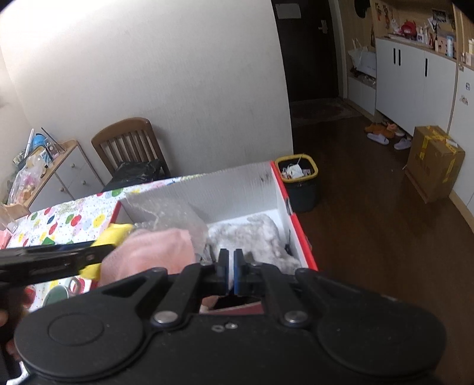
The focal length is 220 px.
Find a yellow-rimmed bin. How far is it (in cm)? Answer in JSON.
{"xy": [303, 190], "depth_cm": 120.7}
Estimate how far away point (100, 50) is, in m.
0.792
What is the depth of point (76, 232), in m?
0.498
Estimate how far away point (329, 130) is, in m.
2.004
